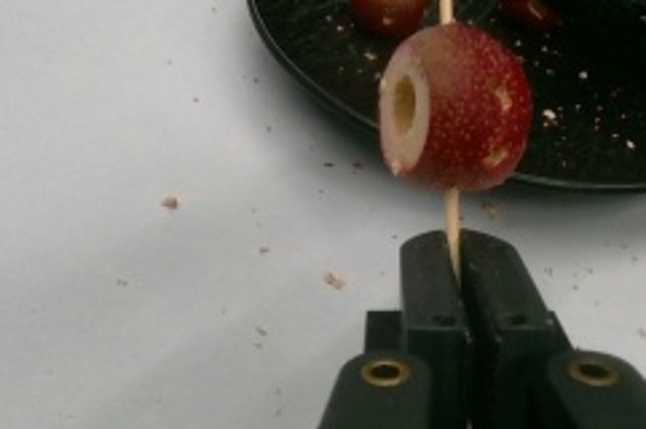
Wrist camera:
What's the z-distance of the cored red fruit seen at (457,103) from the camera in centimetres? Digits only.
8
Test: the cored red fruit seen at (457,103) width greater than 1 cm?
yes
